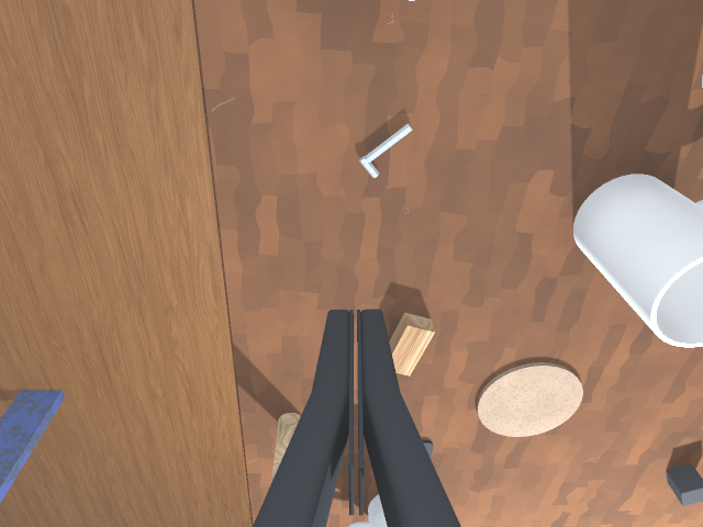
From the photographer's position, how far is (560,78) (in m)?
0.282

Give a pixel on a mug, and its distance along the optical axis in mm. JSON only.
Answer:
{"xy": [648, 251], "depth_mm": 264}

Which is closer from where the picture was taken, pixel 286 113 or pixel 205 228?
pixel 286 113

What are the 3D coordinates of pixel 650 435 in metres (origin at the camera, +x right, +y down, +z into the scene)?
(0.305, 0.175, 0.474)

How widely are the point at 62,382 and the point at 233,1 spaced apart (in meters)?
1.801

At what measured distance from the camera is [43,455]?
1873mm

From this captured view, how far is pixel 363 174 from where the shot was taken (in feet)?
1.019

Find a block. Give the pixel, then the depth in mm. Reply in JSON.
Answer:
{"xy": [410, 342], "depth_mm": 371}

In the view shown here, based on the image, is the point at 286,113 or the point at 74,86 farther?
the point at 74,86

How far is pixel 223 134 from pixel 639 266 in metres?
0.260

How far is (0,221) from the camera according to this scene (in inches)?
51.79

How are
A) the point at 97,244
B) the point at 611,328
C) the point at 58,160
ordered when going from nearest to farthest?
the point at 611,328 → the point at 58,160 → the point at 97,244

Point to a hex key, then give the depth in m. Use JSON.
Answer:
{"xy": [382, 148], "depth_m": 0.297}

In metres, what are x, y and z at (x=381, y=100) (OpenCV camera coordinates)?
(0.019, -0.100, 0.285)

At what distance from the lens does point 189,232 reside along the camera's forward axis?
1357mm

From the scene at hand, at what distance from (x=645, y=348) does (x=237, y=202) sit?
366mm

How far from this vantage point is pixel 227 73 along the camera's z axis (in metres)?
0.274

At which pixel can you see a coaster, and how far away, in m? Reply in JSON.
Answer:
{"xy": [529, 400], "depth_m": 0.432}

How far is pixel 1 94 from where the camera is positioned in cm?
113.5

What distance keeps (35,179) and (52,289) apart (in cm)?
37.0

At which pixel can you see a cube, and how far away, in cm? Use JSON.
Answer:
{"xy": [685, 484], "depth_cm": 49.0}

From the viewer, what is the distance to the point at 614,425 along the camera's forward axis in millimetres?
463
